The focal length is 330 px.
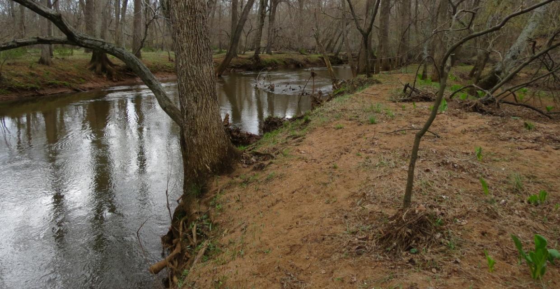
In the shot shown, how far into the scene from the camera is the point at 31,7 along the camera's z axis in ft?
14.4

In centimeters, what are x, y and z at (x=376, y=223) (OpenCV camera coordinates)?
(93, 76, 322)

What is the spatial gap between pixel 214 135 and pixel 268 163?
101 cm

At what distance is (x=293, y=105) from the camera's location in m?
13.2

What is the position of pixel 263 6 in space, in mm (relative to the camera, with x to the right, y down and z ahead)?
(-995, -8298, 20141)

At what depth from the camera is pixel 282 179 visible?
4.79 metres

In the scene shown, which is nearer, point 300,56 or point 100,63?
point 100,63

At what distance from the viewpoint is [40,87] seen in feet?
48.6

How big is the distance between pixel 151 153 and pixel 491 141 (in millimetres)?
6831

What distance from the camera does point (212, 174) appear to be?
5.11 meters

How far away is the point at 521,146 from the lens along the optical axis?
459cm

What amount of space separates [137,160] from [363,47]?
1016 centimetres

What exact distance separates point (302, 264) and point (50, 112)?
40.1ft

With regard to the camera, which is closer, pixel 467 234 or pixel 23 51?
pixel 467 234

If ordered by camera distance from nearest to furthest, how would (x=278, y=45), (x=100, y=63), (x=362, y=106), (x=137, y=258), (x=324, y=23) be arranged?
(x=137, y=258), (x=362, y=106), (x=100, y=63), (x=324, y=23), (x=278, y=45)

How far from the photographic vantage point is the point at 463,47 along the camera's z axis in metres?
17.3

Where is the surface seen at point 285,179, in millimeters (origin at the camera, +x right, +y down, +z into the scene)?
(81, 501, 4777)

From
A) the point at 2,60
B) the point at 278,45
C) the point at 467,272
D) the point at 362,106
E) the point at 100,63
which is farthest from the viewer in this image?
the point at 278,45

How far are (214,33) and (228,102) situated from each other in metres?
19.0

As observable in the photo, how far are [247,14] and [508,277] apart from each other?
17302mm

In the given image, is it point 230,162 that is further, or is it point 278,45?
point 278,45

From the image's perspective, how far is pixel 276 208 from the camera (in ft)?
13.5

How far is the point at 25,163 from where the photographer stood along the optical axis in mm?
7156
